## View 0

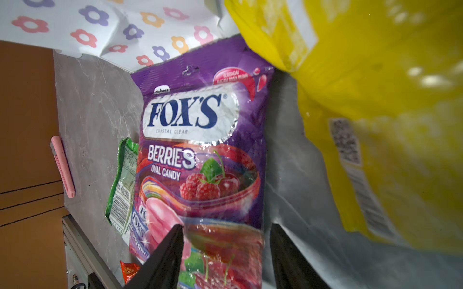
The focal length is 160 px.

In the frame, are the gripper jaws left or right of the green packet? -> right
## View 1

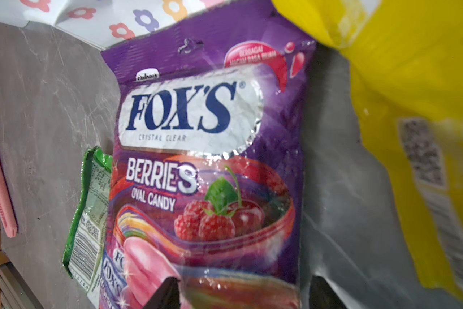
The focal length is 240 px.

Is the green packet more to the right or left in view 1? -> left
